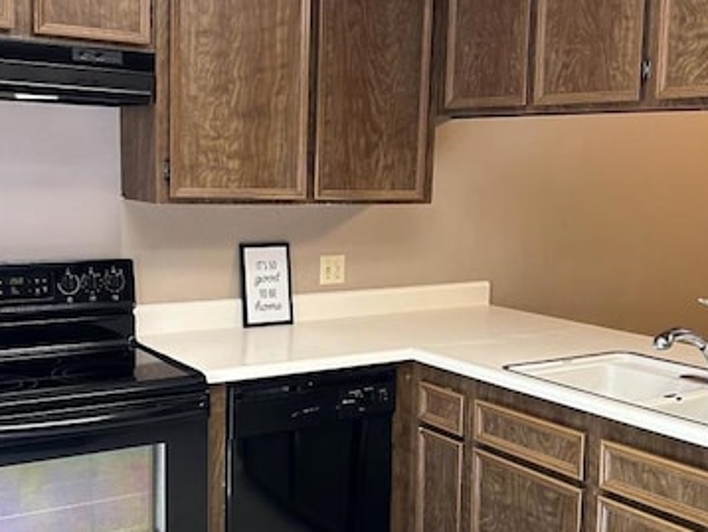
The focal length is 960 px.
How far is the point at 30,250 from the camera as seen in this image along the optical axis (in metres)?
2.87

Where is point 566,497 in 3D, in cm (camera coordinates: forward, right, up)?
(250, 55, -60)

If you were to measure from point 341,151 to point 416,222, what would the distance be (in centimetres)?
62

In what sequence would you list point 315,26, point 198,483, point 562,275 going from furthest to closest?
point 562,275 > point 315,26 > point 198,483

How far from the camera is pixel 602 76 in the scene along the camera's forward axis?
279cm

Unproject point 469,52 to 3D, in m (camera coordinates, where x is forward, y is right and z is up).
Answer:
(3.22, 0.38, 0.71)

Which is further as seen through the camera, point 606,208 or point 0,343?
point 606,208

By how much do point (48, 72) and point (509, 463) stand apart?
5.41 feet

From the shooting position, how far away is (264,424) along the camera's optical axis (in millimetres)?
2689

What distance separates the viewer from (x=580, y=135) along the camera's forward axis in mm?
3943

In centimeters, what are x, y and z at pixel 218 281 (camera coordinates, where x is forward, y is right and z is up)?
(322, -46, -5)

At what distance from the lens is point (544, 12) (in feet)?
9.68

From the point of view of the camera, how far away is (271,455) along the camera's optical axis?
2721 mm

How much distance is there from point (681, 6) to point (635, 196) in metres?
1.64

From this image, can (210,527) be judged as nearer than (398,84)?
Yes

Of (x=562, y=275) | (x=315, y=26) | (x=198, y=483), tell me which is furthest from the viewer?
(x=562, y=275)

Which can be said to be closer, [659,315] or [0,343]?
[0,343]

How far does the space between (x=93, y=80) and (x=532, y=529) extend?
1721 millimetres

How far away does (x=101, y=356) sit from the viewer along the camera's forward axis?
2.80m

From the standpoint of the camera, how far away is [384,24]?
3177mm

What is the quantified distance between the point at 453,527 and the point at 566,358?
61 cm

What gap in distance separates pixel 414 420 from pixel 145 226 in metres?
1.06

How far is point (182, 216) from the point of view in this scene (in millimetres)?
3141
